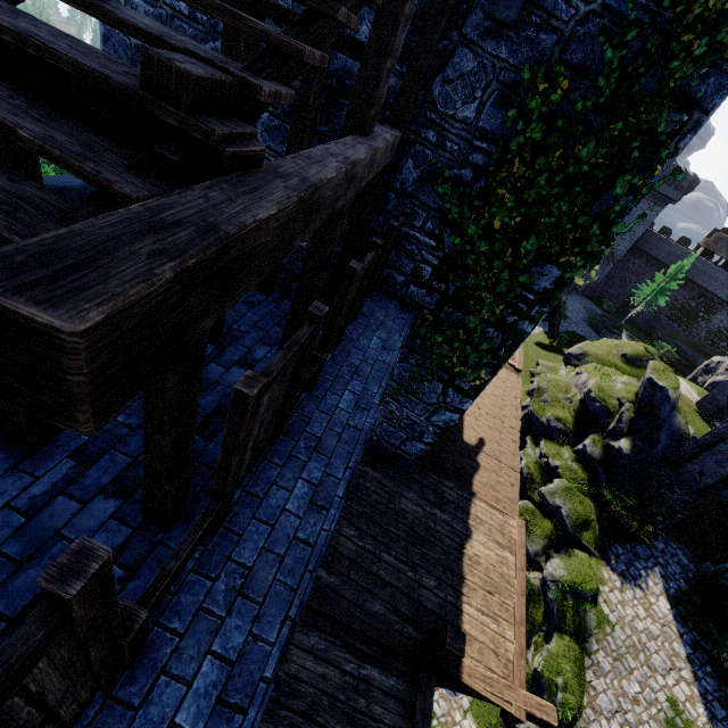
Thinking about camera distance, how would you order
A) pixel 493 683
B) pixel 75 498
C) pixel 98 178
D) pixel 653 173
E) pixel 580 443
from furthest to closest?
pixel 580 443
pixel 493 683
pixel 653 173
pixel 75 498
pixel 98 178

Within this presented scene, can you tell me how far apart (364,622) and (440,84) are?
8.85 metres

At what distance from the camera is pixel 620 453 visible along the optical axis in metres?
16.2

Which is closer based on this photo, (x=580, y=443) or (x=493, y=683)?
(x=493, y=683)

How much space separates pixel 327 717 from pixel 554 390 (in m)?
19.2

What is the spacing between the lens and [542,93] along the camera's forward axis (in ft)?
15.9

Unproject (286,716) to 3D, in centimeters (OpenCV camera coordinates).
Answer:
(-114, 514, 531)

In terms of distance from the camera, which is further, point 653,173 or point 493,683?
point 493,683

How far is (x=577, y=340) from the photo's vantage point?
36.1 metres

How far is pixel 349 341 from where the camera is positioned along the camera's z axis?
567cm

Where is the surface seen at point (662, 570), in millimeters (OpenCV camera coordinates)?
(12016, 8308, 14648)

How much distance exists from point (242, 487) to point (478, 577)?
681cm

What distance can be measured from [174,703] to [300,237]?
2941mm

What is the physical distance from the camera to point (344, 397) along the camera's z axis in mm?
4723

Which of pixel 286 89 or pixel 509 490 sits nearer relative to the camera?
pixel 286 89

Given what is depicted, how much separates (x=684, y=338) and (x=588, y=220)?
54529 millimetres

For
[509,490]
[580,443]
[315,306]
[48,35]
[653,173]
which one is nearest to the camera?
[48,35]

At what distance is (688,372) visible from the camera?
4253cm

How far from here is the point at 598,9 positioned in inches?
175

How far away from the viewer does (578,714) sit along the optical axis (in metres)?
10.8

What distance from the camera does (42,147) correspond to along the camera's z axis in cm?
144

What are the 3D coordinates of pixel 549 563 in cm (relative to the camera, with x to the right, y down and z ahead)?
(717, 769, 1402)

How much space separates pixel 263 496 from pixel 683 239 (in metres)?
68.9
